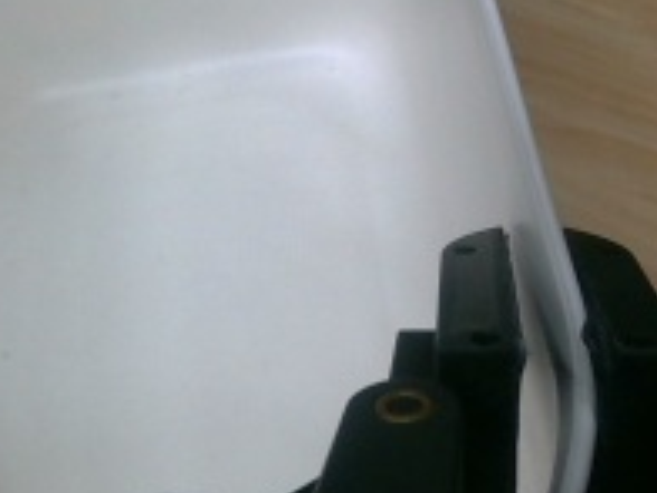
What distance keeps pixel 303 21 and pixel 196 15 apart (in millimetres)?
42

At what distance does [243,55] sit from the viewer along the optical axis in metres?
0.307

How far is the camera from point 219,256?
267 mm

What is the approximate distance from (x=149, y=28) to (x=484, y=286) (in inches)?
9.76

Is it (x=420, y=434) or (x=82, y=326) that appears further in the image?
(x=82, y=326)

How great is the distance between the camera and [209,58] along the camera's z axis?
31.0 cm

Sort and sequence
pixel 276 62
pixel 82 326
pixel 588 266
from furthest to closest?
pixel 276 62 → pixel 82 326 → pixel 588 266

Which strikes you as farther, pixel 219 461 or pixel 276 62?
pixel 276 62

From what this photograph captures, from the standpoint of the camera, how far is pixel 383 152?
10.62 inches

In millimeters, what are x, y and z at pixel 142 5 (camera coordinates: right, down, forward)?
(-70, -93, 300)

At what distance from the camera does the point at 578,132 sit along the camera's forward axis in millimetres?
272

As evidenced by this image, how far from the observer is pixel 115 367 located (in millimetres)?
254

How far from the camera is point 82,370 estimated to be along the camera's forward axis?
0.837 ft

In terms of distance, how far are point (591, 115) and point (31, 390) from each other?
22.2 centimetres

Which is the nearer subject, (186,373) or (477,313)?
(477,313)

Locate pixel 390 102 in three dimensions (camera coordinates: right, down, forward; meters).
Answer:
(0.024, -0.054, 0.276)

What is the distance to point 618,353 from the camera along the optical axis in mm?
73

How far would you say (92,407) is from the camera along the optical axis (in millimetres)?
247

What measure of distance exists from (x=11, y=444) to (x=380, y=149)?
0.506 ft

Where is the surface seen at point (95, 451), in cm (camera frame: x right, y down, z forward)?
(-7.0, 6.3, 23.8)

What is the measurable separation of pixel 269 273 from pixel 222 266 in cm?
1.7

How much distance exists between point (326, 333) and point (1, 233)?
5.10 inches

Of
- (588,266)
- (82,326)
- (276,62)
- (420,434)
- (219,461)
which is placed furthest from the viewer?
(276,62)
